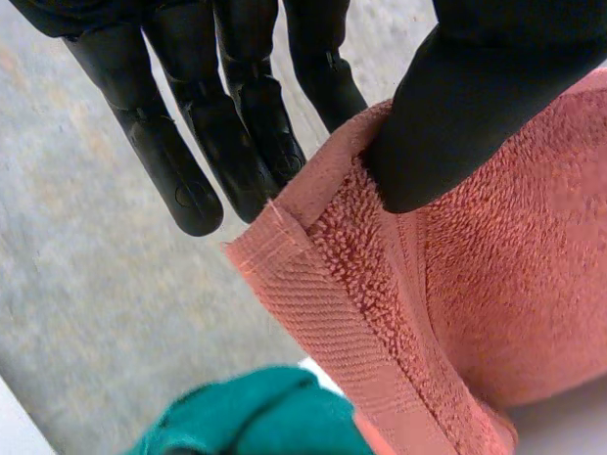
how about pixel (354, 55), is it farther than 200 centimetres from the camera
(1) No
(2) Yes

1

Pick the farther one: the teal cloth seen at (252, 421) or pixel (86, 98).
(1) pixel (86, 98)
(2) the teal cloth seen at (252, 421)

1

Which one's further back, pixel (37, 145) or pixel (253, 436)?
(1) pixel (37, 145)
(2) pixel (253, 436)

1

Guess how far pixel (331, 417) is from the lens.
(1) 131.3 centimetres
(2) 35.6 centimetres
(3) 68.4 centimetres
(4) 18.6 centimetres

2

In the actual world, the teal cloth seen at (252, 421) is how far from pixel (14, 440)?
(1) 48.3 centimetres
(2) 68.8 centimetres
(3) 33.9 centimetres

3

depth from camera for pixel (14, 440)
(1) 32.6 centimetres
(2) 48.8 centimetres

2

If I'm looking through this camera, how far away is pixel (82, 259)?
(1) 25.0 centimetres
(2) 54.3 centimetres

2

